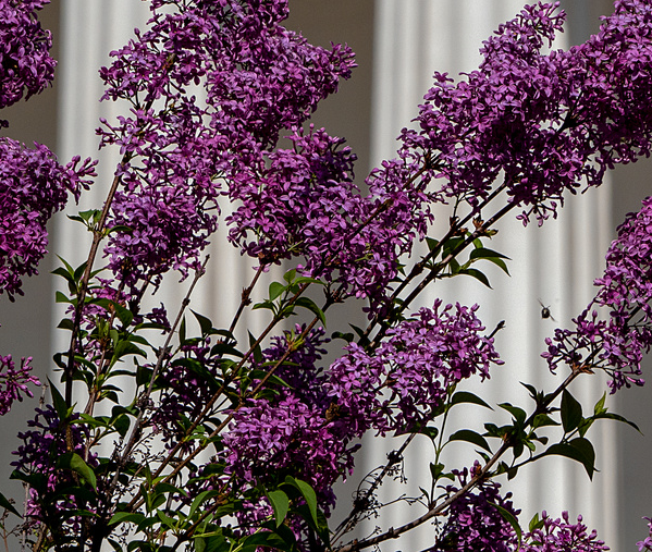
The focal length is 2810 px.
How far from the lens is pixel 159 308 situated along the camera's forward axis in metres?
6.51

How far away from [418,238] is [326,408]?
94 cm

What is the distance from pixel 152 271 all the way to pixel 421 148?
0.69 m

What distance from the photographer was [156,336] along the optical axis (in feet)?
75.3

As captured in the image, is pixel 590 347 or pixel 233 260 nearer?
pixel 590 347

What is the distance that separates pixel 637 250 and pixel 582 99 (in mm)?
363

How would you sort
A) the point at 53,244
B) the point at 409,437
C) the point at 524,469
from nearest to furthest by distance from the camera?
the point at 409,437, the point at 524,469, the point at 53,244

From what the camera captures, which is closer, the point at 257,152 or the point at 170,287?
the point at 257,152

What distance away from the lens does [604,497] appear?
19.6 metres

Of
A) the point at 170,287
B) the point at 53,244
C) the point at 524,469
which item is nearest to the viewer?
the point at 524,469

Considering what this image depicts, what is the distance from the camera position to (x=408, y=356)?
620 centimetres

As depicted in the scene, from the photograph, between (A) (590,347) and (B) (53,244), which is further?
(B) (53,244)

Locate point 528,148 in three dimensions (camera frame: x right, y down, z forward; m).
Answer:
(0.46, -0.29, 6.32)

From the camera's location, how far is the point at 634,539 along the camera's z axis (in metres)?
27.1

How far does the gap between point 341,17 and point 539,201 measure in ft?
82.8

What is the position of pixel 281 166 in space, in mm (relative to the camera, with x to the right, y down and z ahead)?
(-102, -251, 6425)

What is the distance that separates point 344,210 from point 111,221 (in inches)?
26.4

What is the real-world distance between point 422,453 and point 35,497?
12.3 metres

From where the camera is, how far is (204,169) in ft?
21.2

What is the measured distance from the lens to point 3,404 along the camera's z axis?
21.3ft

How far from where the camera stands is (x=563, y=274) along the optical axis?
19244 millimetres

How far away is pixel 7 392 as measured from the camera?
6.49m

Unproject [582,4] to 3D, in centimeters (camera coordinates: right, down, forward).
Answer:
(183, -193, 1996)
